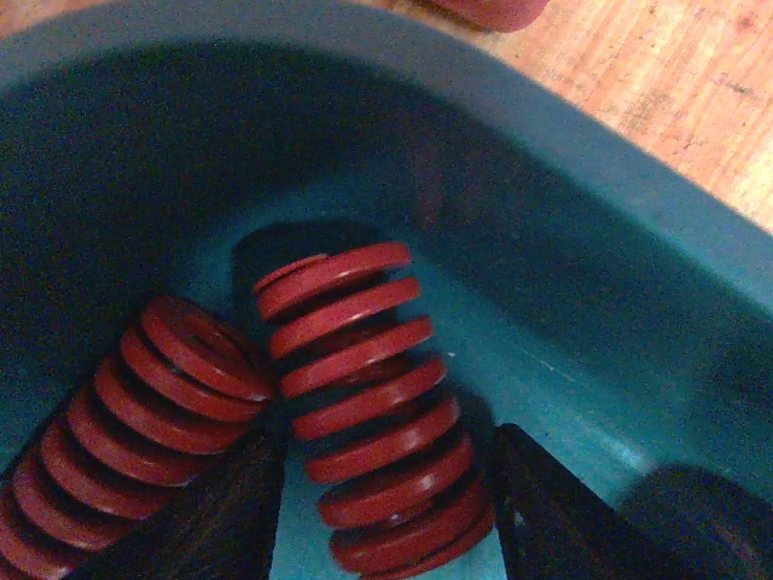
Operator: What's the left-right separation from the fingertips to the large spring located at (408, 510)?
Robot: 4 mm to the right
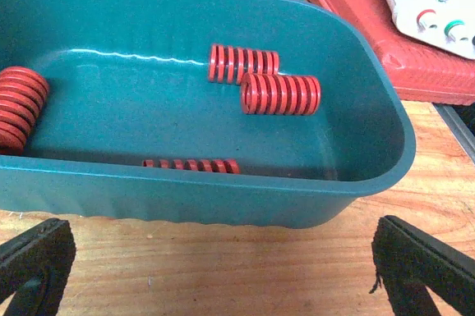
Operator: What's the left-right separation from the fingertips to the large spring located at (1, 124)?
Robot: 120 mm to the left
